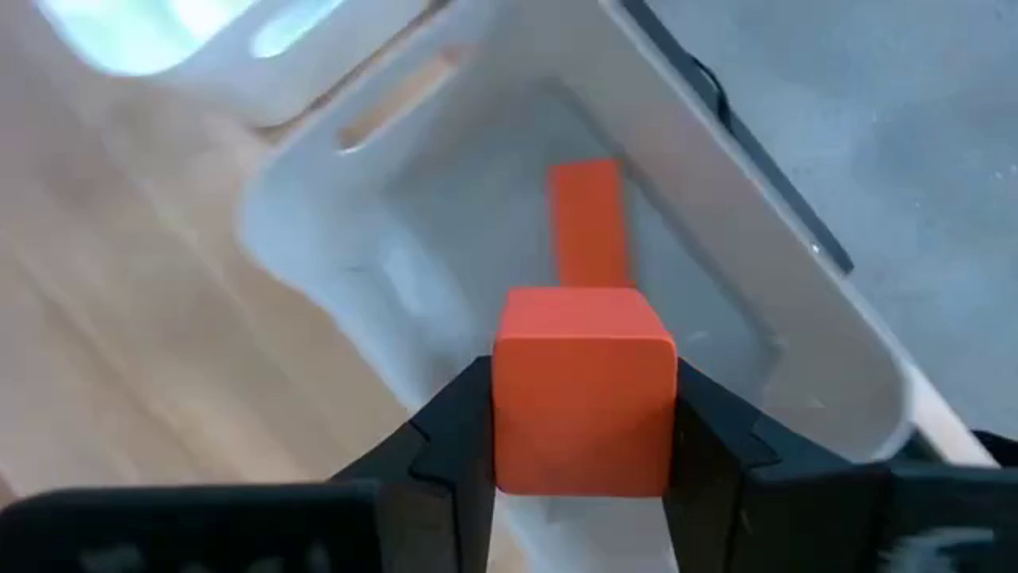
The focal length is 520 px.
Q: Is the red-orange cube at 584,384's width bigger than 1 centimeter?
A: yes
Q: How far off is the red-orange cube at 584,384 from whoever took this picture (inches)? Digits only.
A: 3.3
